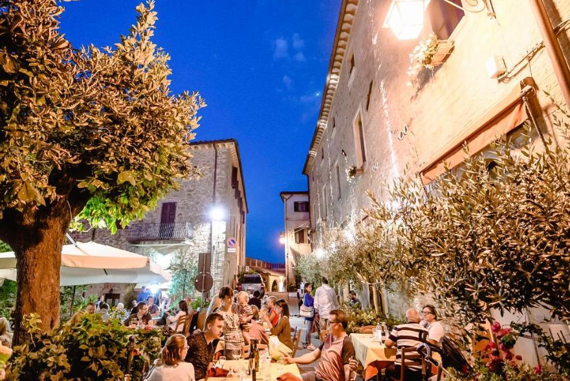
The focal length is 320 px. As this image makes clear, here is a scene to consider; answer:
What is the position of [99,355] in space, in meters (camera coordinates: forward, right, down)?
(3.85, -2.19, 1.91)

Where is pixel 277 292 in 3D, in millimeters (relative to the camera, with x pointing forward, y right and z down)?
(34720, -911, 10416)

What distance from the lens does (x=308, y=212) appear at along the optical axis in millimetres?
38526

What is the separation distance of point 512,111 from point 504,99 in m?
0.33

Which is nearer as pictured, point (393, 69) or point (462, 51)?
point (462, 51)

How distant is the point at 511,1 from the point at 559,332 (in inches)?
179

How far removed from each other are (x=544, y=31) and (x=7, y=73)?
616 centimetres

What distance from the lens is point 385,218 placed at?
447 centimetres

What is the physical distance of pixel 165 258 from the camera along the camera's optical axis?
1896 cm

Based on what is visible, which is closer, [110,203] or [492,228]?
[492,228]

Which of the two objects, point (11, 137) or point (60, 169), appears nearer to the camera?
point (11, 137)

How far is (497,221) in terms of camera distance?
284 centimetres

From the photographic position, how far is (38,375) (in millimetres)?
3693

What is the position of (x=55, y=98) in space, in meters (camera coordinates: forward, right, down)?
(3.39, -2.61, -1.05)

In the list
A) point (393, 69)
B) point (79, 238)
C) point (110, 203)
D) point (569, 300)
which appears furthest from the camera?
point (79, 238)

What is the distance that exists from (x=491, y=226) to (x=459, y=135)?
11.3ft

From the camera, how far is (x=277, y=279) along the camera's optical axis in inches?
1673

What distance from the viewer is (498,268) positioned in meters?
2.78

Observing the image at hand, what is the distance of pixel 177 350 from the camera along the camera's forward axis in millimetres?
4137

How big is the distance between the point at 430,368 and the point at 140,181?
5745mm

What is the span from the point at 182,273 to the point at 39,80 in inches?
662

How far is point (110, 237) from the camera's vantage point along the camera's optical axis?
19139 mm

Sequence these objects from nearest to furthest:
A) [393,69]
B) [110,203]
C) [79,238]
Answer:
[110,203] < [393,69] < [79,238]
